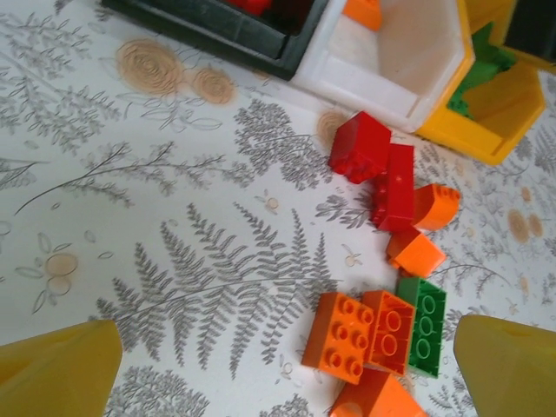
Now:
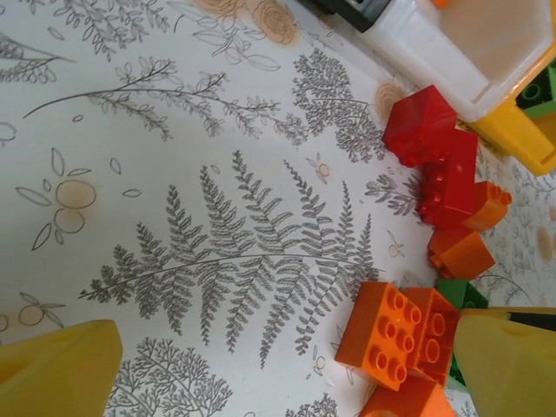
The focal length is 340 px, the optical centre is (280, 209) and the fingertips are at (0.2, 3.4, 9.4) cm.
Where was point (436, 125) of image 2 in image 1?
[369, 147]
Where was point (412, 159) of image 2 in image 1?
[357, 177]
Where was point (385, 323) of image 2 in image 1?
[337, 328]
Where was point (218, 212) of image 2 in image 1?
[179, 257]
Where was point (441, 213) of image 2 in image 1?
[388, 221]
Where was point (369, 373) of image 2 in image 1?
[328, 372]
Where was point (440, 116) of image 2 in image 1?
[372, 138]
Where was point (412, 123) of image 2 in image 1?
[349, 147]
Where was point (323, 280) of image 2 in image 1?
[282, 297]
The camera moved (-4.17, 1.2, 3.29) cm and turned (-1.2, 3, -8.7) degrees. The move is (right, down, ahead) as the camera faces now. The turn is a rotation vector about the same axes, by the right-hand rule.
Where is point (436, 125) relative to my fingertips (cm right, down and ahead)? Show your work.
Same point in image 1: (369, 147)
Lens distortion: small
With the camera's turn undone = (369, 147) rotated by (1.2, -3, 8.7) degrees = (359, 153)
Shift in x = 359 - 436 = -77 px
Pixels from centre = 359 - 280 = 79 px
Depth = (focal length * move right - pixels from centre * move ahead) / shift = (340 * (-4.17) - 79 * 3.29) / (-77) = (-1417.8 - 259.91) / (-77) = -1677.71 / (-77) = 21.8 cm
Right of the camera = (x - centre x) * depth / focal length = (436 - 280) * 21.8 / 340 = 10.0 cm
Down from the camera = (y - centre y) * depth / focal length = (125 - 209) * 21.8 / 340 = -5.4 cm
Offset = (right, down, depth) - fingertips = (10.0, -5.4, 21.8) - (0.2, 3.4, 9.4) = (9.8, -8.8, 12.4) cm
Between the fingers? no
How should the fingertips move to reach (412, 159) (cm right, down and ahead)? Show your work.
Same point in image 1: (357, 177)
Lens distortion: small
With the camera's turn undone = (357, 177) rotated by (1.2, -3, 8.7) degrees = (343, 181)
Shift in x = 343 - 412 = -69 px
Pixels from centre = 343 - 280 = 63 px
Depth = (focal length * move right - pixels from centre * move ahead) / shift = (340 * (-4.17) - 63 * 3.29) / (-69) = (-1417.8 - 207.27) / (-69) = -1625.07 / (-69) = 23.6 cm
Right of the camera = (x - centre x) * depth / focal length = (412 - 280) * 23.6 / 340 = 9.2 cm
Down from the camera = (y - centre y) * depth / focal length = (159 - 209) * 23.6 / 340 = -3.5 cm
Offset = (right, down, depth) - fingertips = (9.2, -3.5, 23.6) - (0.2, 3.4, 9.4) = (9.0, -6.9, 14.2) cm
Between the fingers? no
